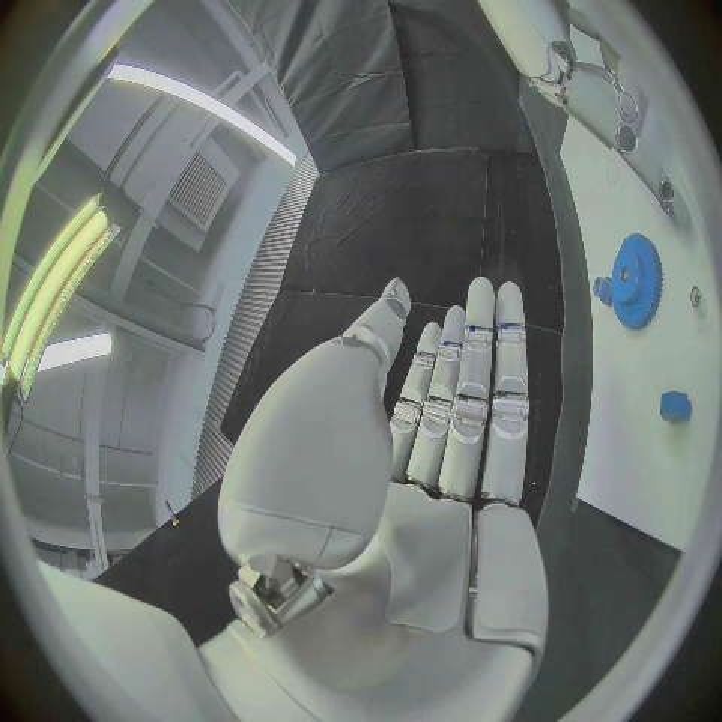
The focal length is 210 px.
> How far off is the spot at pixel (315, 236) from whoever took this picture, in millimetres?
~1101 mm.
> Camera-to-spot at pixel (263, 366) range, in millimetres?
~1014 mm.
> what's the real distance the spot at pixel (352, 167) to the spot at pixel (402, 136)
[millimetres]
~383 mm.
